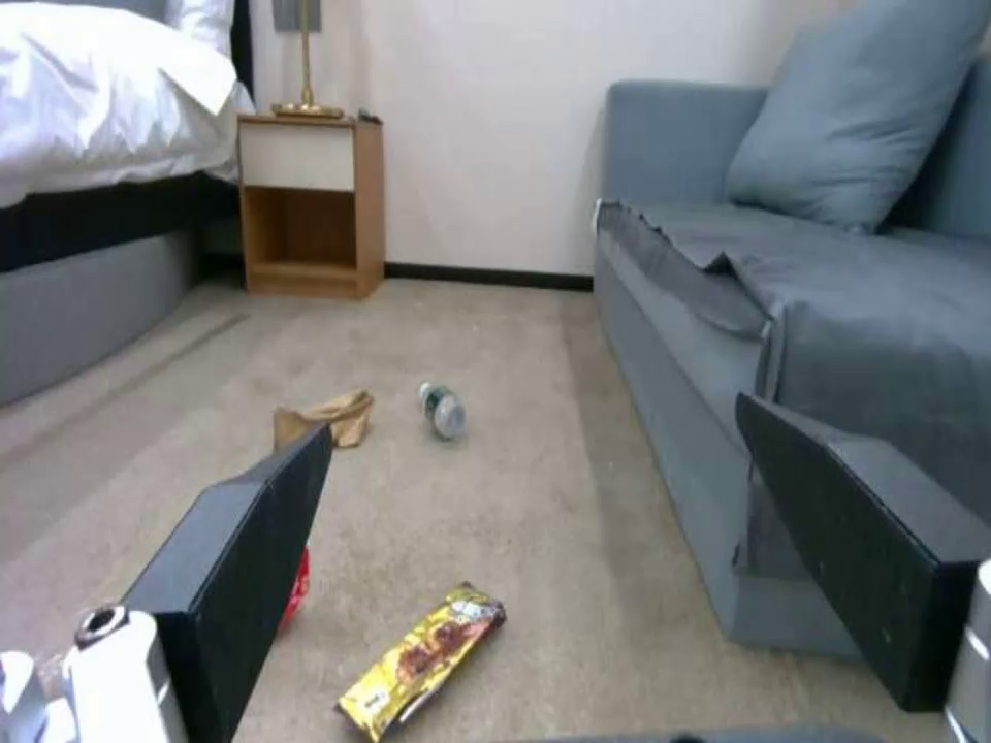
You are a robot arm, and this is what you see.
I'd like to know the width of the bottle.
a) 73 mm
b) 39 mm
a) 73 mm
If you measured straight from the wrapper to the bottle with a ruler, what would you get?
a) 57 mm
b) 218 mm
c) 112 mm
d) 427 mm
d) 427 mm
